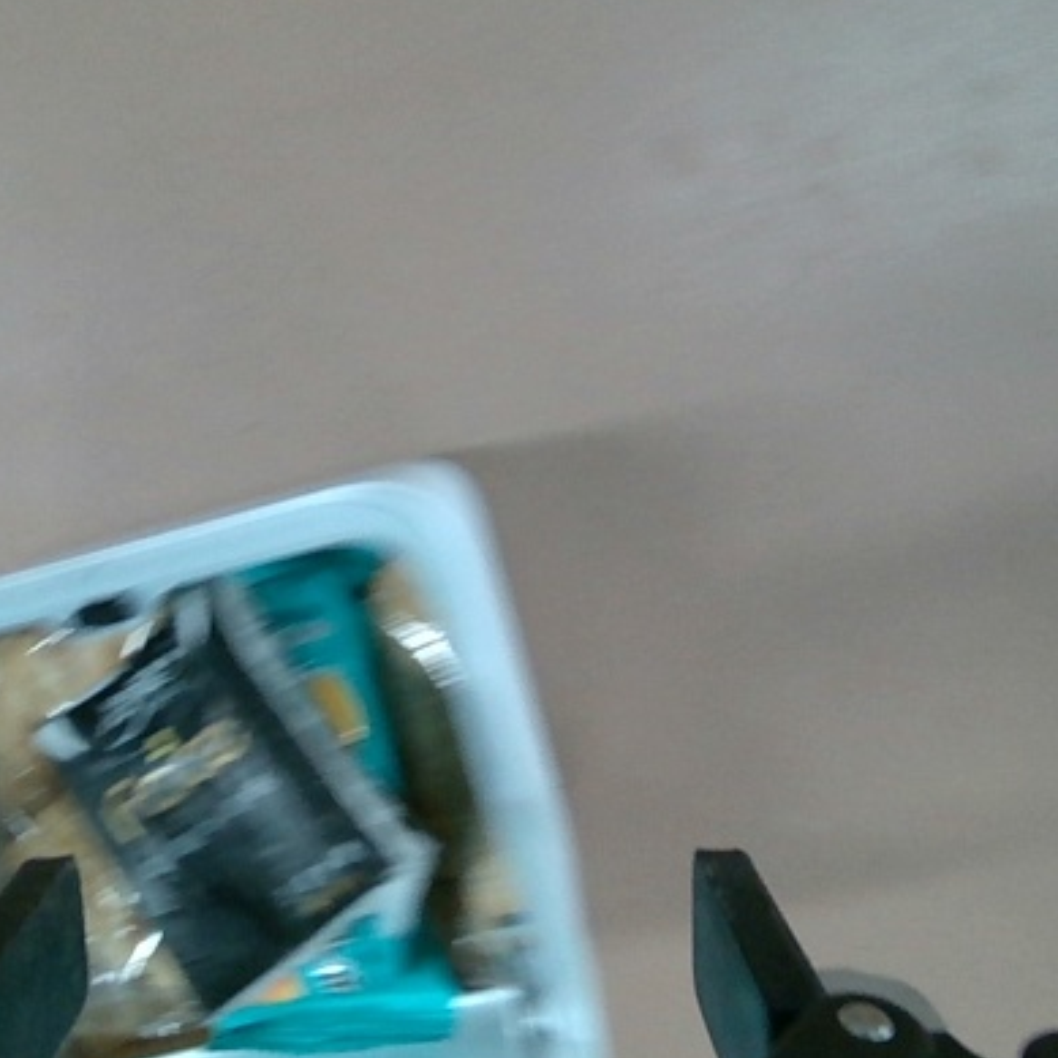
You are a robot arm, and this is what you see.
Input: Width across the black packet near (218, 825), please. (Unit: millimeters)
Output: 52 mm or so.
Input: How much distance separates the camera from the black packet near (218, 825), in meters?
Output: Close to 0.211 m.
